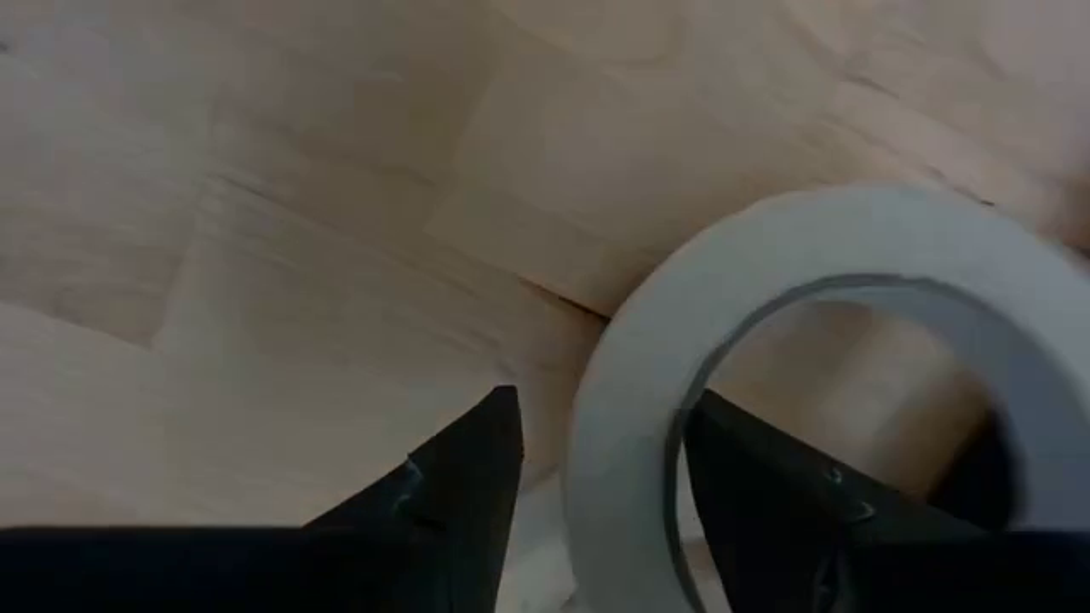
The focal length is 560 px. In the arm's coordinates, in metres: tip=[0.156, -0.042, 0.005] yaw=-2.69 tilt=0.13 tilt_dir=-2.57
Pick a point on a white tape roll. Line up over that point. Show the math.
White tape roll: at (903, 249)
Going straight down, the gripper lands at: (605, 404)
Offset right in the picture ≈ 0.052 m
Offset up in the picture ≈ 0.031 m
Picture right, in the arm's axes = (cos(yaw), sin(yaw)) = (cos(-2.69), sin(-2.69)) = (-0.900, -0.436)
Picture up, in the arm's axes = (-sin(yaw), cos(yaw)) = (0.436, -0.900)
Move = offset right * picture right + offset up * picture up = 0.052 * (-0.900, -0.436) + 0.031 * (0.436, -0.900) = (-0.033, -0.051) m
Goal = tip + move = (0.156, -0.042) + (-0.033, -0.051) = (0.123, -0.093) m
Distance to move = sqrt((-0.033)^2 + (-0.051)^2) = 0.061 m
Lined up before the move (within 0.02 m)? 0.061 >= 0.02, so no
